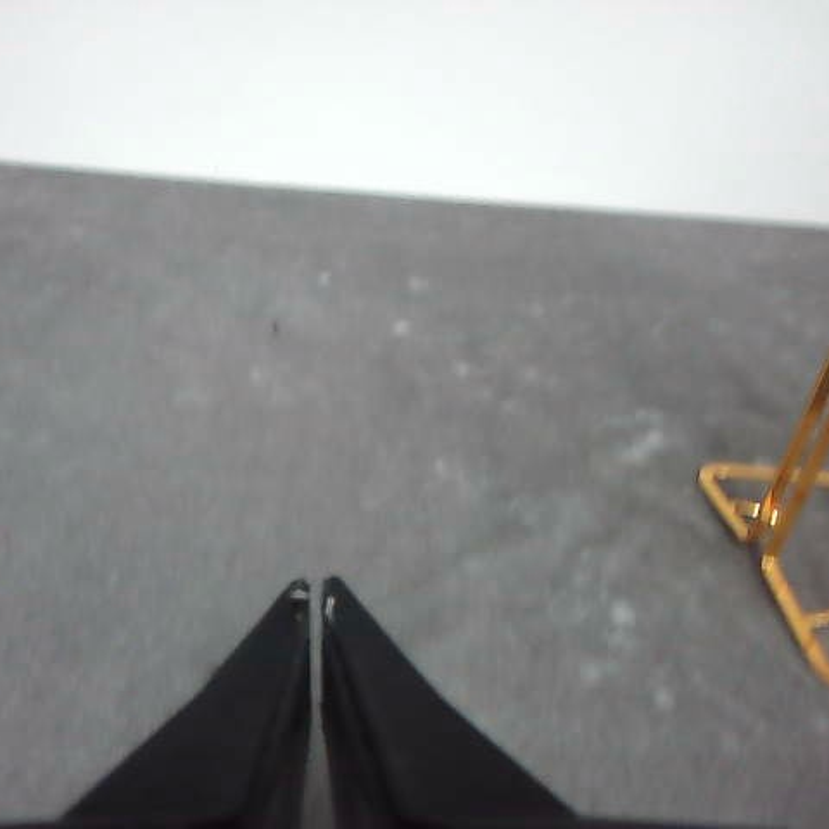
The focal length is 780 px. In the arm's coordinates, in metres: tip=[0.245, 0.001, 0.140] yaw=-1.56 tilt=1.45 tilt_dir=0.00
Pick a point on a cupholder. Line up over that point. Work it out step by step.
Cupholder: pixel (776, 515)
Spot straight below the gripper: below the picture
Gap right in the picture ≈ 0.191 m
Gap up in the picture ≈ 0.170 m
Picture right, in the arm's axes = (cos(yaw), sin(yaw)) = (cos(-1.56), sin(-1.56)) = (0.011, -1.000)
Picture up, in the arm's axes = (-sin(yaw), cos(yaw)) = (1.000, 0.011)
Move = gap right × picture right + gap up × picture up = 0.191 × (0.011, -1.000) + 0.170 × (1.000, 0.011) = (0.172, -0.189) m
Goal = tip + move = (0.245, 0.001) + (0.172, -0.189) = (0.417, -0.188) m
Length of the move = √(0.172² + (-0.189)²) = 0.256 m
Lined up before moving (within 0.02 m)? 0.256 ≥ 0.02, so no
